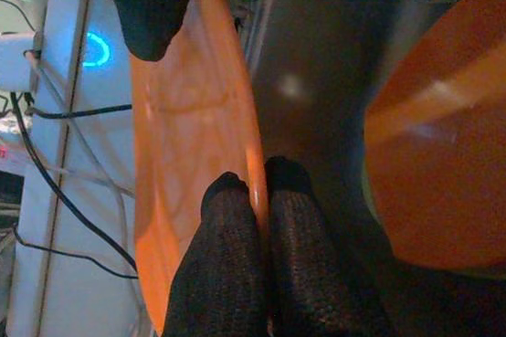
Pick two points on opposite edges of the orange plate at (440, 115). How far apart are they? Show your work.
Real span: about 19.9 cm
Edge pixels: (440, 19), (440, 268)
Span in the image = 268 - 19 = 249 px
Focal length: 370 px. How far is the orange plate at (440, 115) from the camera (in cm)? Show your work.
Depth = focal length * real span / span in the image = 370 * 19.9 / 249 = 29.6 cm
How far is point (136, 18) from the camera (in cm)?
12.6
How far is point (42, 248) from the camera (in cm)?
47.7
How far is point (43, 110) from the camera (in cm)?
44.2
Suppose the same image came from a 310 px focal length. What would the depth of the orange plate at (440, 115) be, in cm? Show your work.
Depth = focal length * real span / span in the image = 310 * 19.9 / 249 = 24.8 cm
